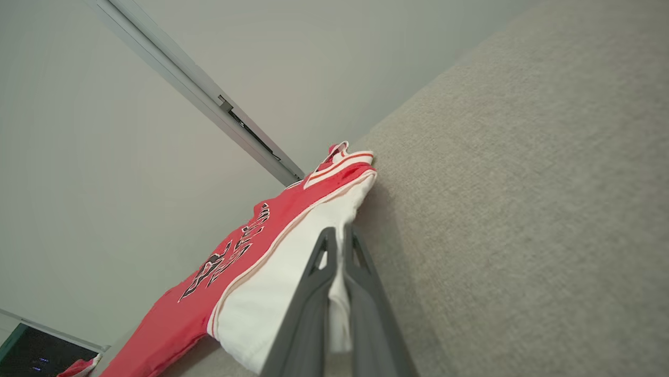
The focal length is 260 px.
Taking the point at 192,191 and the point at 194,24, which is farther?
the point at 192,191

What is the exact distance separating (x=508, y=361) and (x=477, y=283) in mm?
32

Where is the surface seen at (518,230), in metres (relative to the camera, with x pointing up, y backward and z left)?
(-0.019, -0.114, -0.082)

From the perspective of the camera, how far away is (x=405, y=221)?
0.537 feet

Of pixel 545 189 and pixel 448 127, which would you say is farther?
pixel 448 127

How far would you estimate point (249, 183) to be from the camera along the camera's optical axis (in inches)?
23.03

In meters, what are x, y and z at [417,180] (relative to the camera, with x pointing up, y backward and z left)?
(0.005, -0.190, -0.060)

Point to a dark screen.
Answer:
[32, 354]

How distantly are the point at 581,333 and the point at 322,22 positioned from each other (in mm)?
507

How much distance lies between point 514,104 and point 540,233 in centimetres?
11.7

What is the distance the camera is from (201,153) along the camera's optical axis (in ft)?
1.786

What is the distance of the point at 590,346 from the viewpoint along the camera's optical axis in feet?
0.236

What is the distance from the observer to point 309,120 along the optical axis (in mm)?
538

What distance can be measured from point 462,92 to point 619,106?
0.136 m

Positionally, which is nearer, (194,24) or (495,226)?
(495,226)

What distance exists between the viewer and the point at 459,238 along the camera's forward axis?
12.9cm

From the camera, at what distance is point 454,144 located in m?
0.194

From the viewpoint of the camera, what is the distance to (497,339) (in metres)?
0.088
